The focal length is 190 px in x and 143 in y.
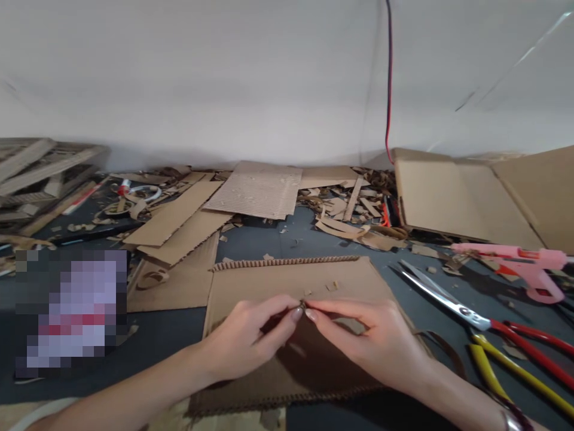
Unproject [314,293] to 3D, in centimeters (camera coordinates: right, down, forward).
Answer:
(3.8, 14.2, 26.5)

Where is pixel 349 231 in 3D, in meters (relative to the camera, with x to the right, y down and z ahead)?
(0.120, 0.041, 0.376)

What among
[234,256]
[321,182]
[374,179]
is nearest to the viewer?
[234,256]

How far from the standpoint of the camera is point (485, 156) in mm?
600

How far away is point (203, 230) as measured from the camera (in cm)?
32.5

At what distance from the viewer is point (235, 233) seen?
0.361 metres

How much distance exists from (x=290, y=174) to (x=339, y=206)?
0.171 m

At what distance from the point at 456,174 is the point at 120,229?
75.5 cm

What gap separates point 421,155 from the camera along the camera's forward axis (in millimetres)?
530

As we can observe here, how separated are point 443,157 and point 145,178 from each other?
0.804 m

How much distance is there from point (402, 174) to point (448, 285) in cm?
30.8

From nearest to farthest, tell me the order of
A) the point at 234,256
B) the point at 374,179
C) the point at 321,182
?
1. the point at 234,256
2. the point at 321,182
3. the point at 374,179

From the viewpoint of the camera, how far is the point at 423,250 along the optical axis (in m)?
0.353

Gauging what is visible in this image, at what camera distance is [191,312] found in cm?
23.9

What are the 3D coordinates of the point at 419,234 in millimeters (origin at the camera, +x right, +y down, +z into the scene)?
(260, 50, 393)

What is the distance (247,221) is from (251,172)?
0.195m

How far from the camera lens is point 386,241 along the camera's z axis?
341 millimetres

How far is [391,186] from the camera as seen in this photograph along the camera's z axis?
1.654ft

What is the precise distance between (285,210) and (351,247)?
15.2 cm

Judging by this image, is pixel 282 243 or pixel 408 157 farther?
pixel 408 157

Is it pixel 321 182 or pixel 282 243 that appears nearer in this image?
pixel 282 243

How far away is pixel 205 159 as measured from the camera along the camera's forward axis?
0.530 meters
